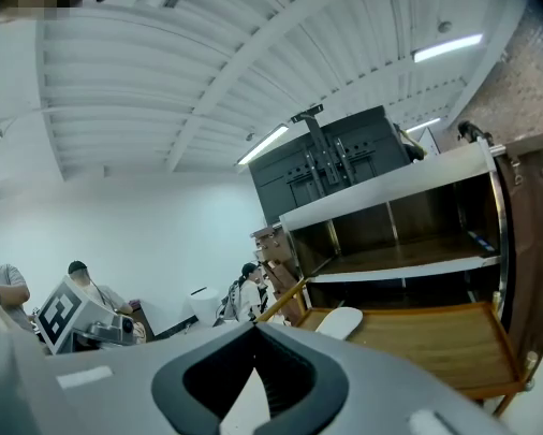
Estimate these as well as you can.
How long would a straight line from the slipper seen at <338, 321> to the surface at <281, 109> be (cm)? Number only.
300
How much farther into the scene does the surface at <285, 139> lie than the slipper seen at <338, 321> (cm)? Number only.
285
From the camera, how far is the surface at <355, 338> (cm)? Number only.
38
